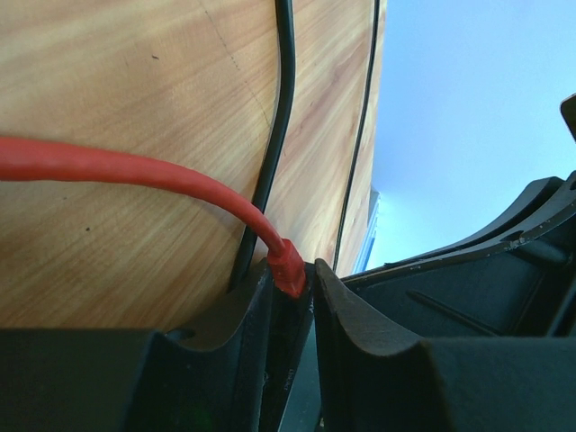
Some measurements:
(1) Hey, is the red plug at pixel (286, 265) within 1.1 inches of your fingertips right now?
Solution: yes
